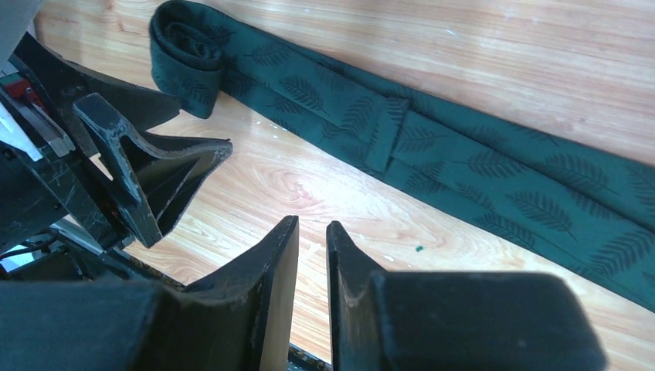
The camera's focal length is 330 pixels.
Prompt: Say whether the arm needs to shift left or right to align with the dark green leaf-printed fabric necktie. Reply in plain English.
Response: With respect to the fingers, the dark green leaf-printed fabric necktie is located on the right.

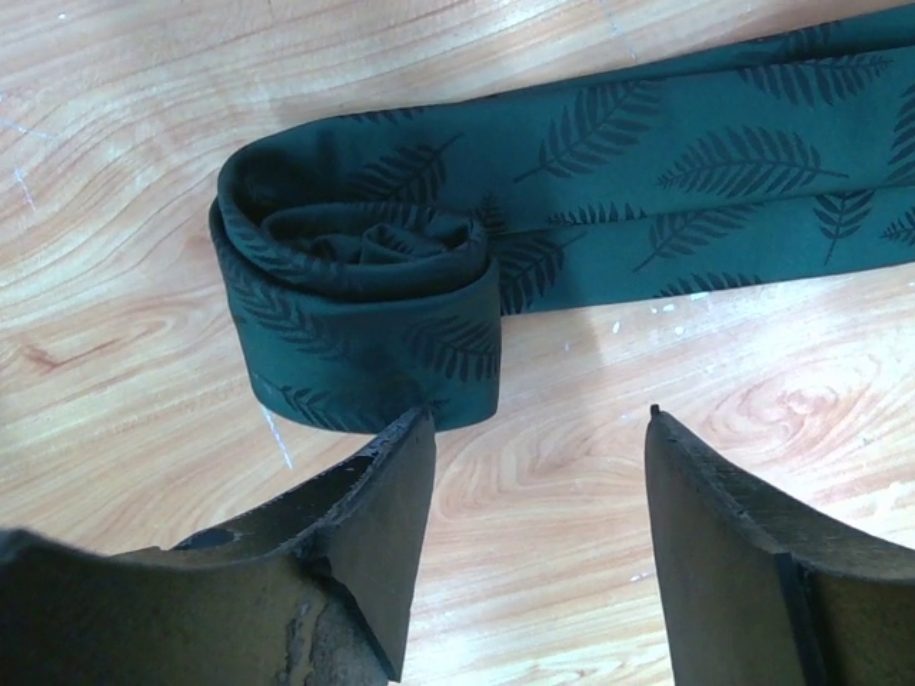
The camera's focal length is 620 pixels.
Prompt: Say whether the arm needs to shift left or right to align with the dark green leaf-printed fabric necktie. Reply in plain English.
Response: With respect to the fingers, the dark green leaf-printed fabric necktie is located on the right.

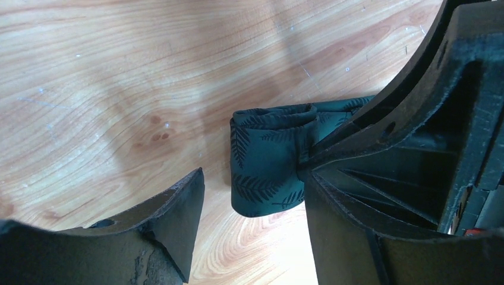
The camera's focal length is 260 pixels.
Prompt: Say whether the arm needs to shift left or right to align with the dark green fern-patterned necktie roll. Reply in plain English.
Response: With respect to the fingers, the dark green fern-patterned necktie roll is located on the right.

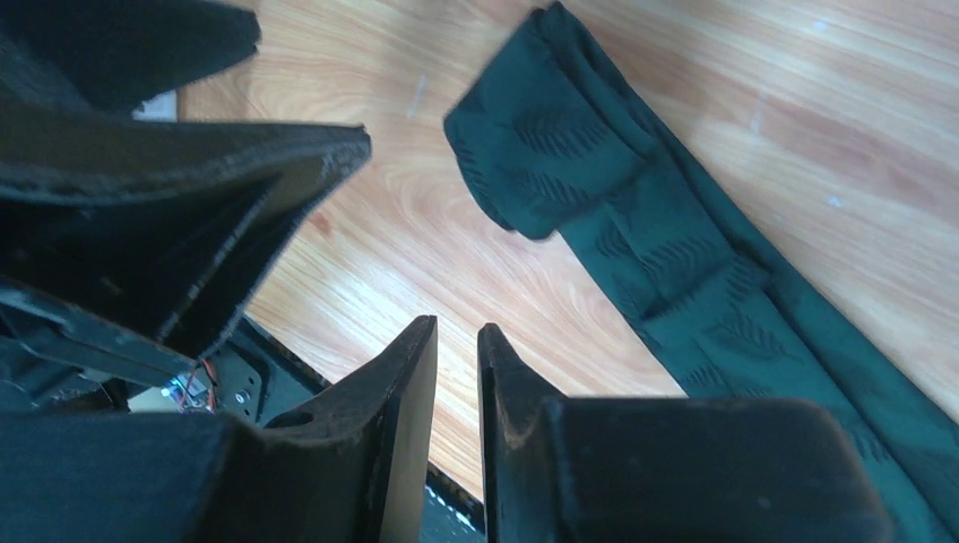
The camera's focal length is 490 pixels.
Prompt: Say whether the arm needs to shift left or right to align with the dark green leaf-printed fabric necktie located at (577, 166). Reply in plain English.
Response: With respect to the fingers, the dark green leaf-printed fabric necktie is located on the right.

